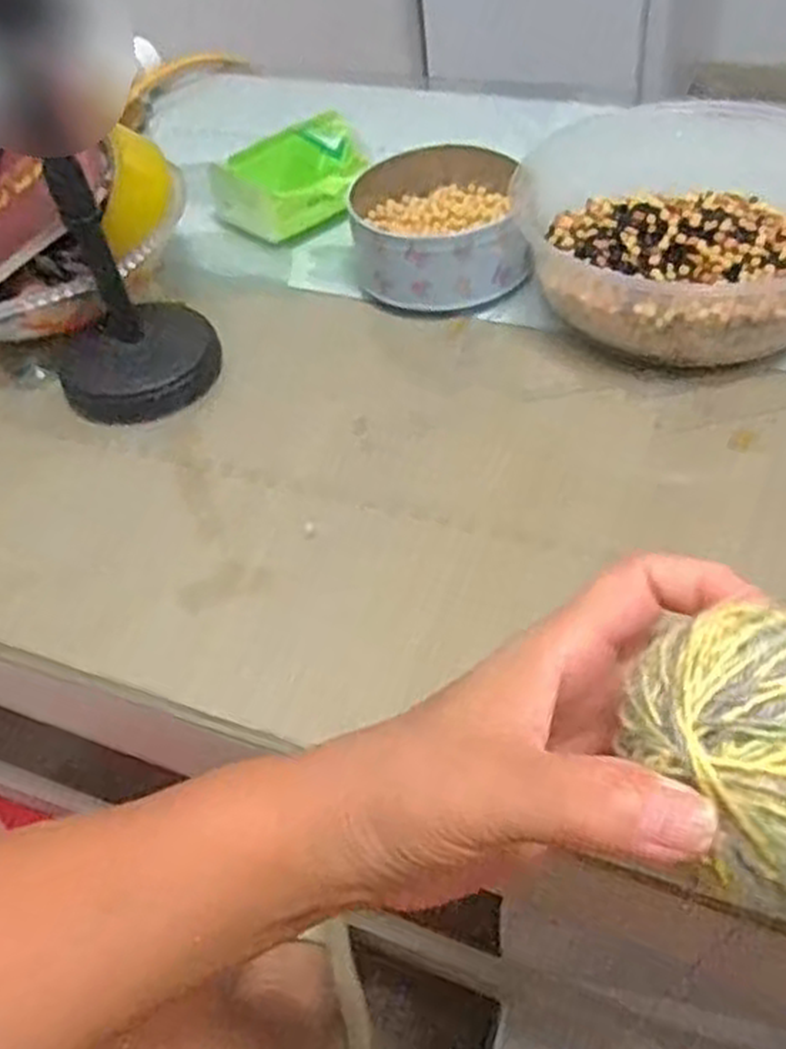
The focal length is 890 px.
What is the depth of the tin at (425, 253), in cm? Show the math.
Endpoints: (353, 246), (528, 247)
Real size ≈ 12.9 cm
Size in the image = √((528 − 353)² + (247 − 246)²) = 175 px
Distance from the camera = focal length × real size / size in the image = 890 × 12.9 / 175 = 65.6 cm
